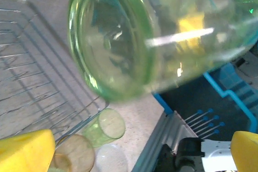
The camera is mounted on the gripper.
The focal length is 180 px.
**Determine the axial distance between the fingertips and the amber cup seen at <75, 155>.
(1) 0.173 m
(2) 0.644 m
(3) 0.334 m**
(1)

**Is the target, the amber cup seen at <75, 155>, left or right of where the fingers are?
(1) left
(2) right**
(1)

